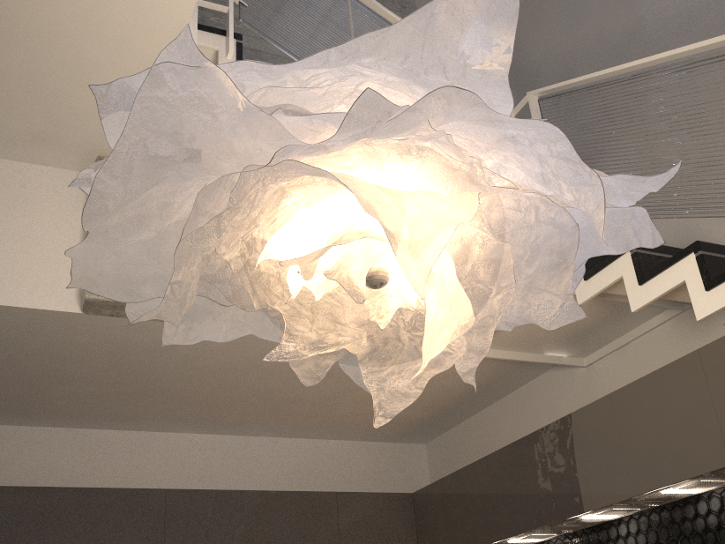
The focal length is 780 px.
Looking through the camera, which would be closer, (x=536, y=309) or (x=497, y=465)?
(x=536, y=309)

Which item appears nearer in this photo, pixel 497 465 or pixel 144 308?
pixel 144 308

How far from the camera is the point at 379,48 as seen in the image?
1096 mm

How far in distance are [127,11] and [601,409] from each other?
293 centimetres

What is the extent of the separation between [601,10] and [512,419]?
2740 millimetres

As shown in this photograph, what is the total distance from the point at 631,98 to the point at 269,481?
12.5 ft

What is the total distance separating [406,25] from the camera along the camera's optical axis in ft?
3.62

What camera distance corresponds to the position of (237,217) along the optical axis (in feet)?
4.29

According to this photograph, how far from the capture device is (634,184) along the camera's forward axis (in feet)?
4.53

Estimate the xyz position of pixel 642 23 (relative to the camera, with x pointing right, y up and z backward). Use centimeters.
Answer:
(165, 147, -467)

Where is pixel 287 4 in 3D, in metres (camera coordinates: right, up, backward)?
(-0.36, 1.28, -3.80)

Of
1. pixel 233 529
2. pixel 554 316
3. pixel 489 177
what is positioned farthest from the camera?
pixel 233 529

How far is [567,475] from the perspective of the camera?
13.8 feet

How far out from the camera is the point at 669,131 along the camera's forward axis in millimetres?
3028

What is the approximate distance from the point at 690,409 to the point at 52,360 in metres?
3.28

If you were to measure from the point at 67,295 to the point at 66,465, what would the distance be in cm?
192

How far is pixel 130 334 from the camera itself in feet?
13.3

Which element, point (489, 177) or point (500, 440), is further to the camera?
point (500, 440)

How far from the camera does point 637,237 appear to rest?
4.92 feet

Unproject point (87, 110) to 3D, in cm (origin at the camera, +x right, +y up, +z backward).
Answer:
(-131, 77, -374)

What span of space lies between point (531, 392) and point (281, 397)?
1.66 metres

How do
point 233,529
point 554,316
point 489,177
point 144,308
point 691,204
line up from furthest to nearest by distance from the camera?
1. point 233,529
2. point 691,204
3. point 144,308
4. point 554,316
5. point 489,177

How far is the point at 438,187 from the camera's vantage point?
4.48 feet
